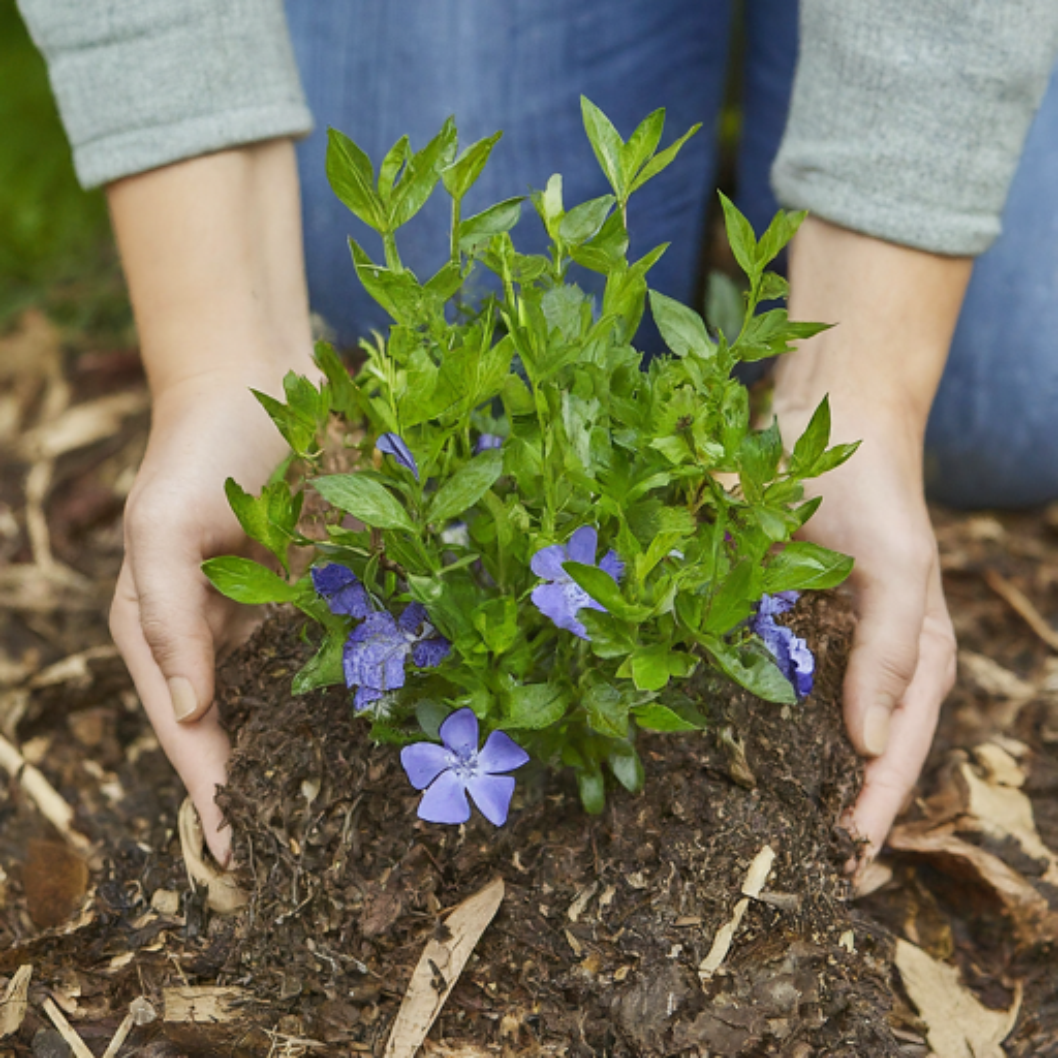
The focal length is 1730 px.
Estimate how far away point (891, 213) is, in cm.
69.8
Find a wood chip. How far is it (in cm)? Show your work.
Pixel: (738, 912)
Edge pixels: (703, 984), (771, 848)
Span in pixels = √((771 - 703)² + (984 - 848)²) = 152 px
Physical span ≈ 5.1 cm
Distance = focal length × physical span / span in pixels = 1730 × 5.1 / 152 = 58.0 cm
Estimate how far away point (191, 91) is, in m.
0.705
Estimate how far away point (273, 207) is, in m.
0.730
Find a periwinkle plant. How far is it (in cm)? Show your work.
Pixel: (540, 484)
Edge pixels: (503, 819), (583, 106)
Span in pixels = √((583 - 503)² + (819 - 106)²) = 717 px
Physical span ≈ 22.5 cm
Distance = focal length × physical span / span in pixels = 1730 × 22.5 / 717 = 54.3 cm
